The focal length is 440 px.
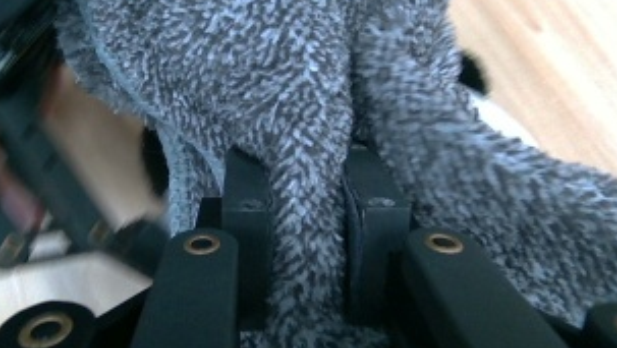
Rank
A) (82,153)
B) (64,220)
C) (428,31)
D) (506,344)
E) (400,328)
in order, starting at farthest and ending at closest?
(82,153)
(64,220)
(428,31)
(400,328)
(506,344)

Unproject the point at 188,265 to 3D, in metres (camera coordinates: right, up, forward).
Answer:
(-0.018, -0.014, 0.065)

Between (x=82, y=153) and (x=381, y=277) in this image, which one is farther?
(x=82, y=153)

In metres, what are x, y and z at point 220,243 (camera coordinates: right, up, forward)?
(-0.014, -0.011, 0.070)

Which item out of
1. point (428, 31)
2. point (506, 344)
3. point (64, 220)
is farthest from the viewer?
point (64, 220)

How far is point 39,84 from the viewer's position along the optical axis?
0.13 metres

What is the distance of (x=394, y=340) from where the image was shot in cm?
7.8

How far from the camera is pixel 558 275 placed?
90 mm

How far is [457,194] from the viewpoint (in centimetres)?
9.1

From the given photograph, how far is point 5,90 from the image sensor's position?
0.12 m

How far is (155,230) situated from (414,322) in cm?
9.7

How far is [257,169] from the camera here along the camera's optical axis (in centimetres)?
8.6

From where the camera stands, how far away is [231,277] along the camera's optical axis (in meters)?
0.06

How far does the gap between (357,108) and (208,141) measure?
3.3 cm

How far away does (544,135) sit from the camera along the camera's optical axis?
22.7 cm

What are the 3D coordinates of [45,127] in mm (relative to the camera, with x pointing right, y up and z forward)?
(-81, 14, 127)

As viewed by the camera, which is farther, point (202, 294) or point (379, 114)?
point (379, 114)

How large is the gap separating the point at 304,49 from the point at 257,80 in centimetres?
1.1

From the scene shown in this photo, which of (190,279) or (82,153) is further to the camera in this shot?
(82,153)

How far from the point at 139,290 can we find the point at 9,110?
113 mm

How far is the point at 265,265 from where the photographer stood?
77mm

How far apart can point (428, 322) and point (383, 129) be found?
4.2cm

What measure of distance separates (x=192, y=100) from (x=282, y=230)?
0.03 metres
